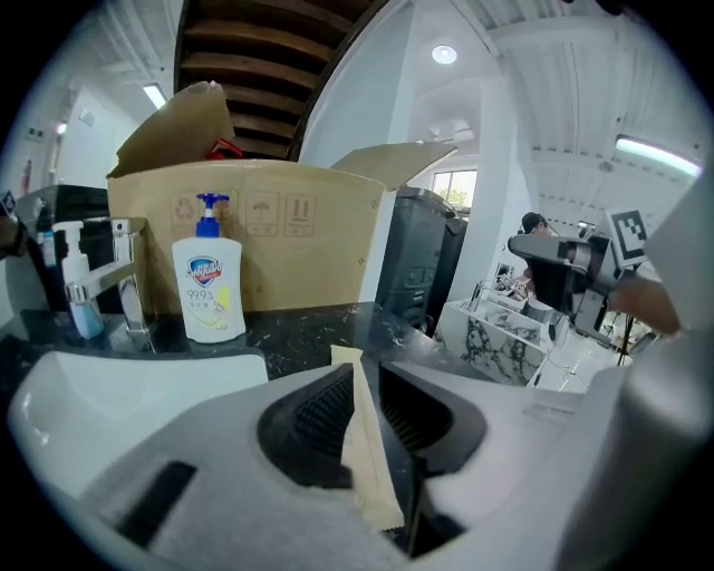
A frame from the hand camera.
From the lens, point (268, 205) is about 23 centimeters away.
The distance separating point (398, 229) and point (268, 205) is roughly 75 centimeters.
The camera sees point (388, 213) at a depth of 66 centimeters.
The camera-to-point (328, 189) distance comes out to 26 centimeters.
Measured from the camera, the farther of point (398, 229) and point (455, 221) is point (455, 221).
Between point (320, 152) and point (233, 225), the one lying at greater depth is point (320, 152).
